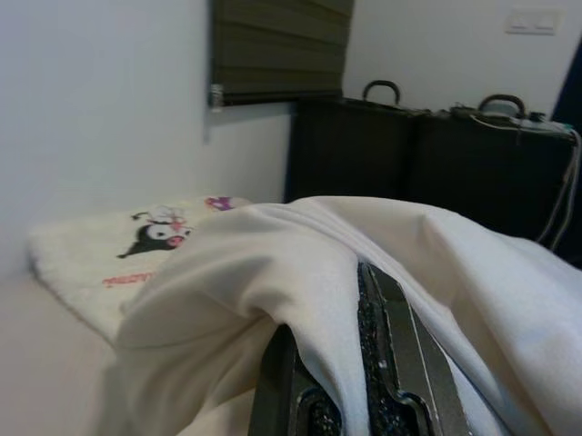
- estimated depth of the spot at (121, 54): 32.0 inches
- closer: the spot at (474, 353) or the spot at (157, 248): the spot at (474, 353)
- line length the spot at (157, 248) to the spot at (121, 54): 17.2 inches
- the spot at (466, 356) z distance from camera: 3.2 inches
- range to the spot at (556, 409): 2.8 inches
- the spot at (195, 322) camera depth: 4.6 inches
